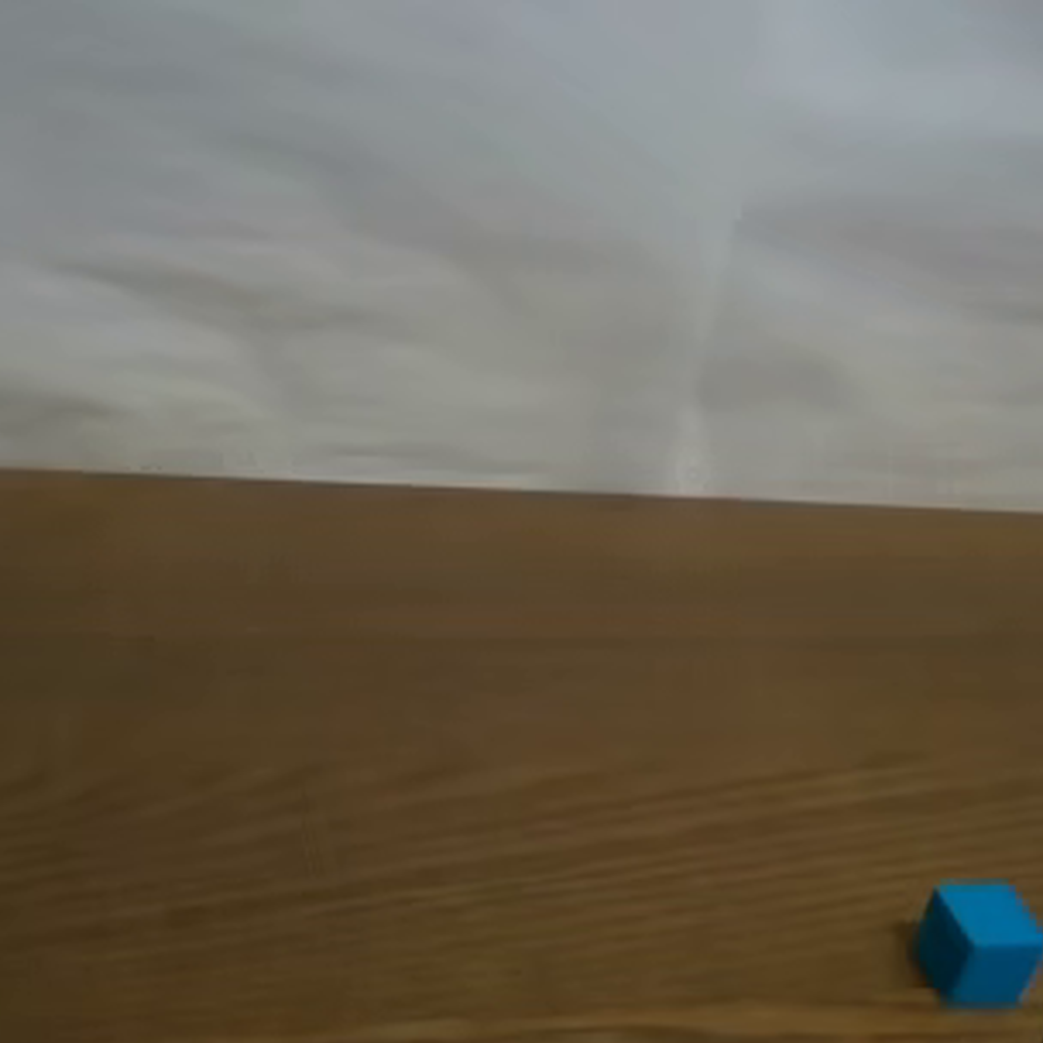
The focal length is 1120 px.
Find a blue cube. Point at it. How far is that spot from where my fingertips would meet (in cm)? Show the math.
Where the fingertips would meet: at (500, 1032), depth ~ 9.6 cm
Blue cube: at (982, 945), depth ~ 33.6 cm
Ahead = object depth - fingertip depth = 33.6 - 9.6 = 24.0 cm
Right of the fingertips ~ 14.7 cm
Down from the fingertips ~ 6.3 cm
Distance = sqrt(ahead**2 + right**2 + down**2) = sqrt(24.0**2 + 14.7**2 + 6.3**2) = 28.8 cm
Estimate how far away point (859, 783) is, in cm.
44.7
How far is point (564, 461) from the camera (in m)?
0.66
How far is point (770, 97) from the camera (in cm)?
57.2
